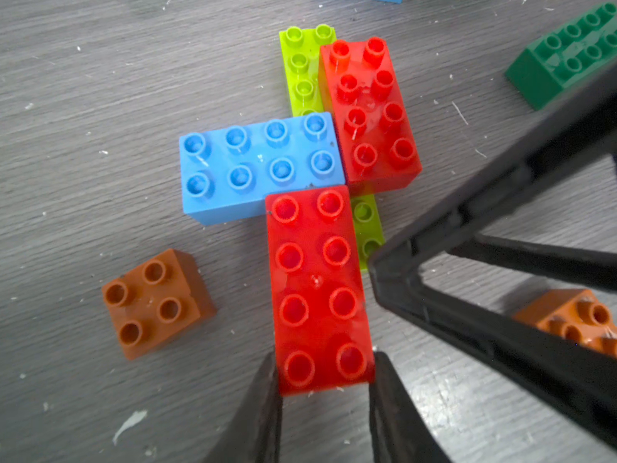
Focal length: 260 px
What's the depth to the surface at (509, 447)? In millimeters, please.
116 mm
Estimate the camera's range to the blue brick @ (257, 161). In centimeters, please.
10.1 cm
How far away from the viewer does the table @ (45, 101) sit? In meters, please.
0.151 m
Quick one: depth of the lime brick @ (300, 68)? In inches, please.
5.1 in
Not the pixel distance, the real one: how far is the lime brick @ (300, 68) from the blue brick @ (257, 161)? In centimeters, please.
6.1 cm
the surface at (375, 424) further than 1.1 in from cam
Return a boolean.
true
